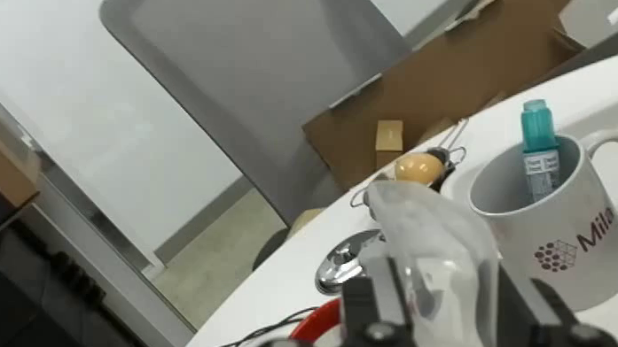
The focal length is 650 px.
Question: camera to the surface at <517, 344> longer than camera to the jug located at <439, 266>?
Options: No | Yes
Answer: No

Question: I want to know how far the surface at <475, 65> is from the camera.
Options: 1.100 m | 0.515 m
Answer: 1.100 m

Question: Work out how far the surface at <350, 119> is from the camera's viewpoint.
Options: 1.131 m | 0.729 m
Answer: 1.131 m

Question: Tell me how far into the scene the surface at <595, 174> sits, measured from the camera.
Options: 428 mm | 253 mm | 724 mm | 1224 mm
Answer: 428 mm

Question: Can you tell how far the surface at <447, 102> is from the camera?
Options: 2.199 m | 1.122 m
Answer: 1.122 m

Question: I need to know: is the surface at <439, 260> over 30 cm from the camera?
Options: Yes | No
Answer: No

